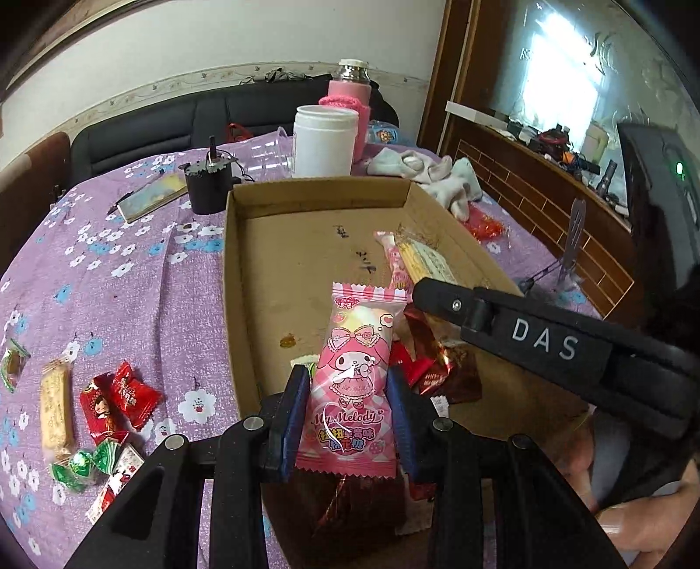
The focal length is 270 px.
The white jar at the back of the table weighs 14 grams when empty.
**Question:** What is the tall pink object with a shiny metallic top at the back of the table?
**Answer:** It is a pink flask.

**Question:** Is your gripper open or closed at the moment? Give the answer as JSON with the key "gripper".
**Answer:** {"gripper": "closed"}

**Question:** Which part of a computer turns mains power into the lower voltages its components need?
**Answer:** The power supply unit

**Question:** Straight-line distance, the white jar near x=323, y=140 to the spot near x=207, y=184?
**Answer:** approximately 15 centimetres

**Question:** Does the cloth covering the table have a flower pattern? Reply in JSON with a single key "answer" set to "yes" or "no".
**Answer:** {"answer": "yes"}

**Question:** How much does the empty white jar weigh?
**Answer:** The empty white jar weighs 14 grams.

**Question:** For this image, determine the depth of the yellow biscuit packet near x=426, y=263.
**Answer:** approximately 17 centimetres

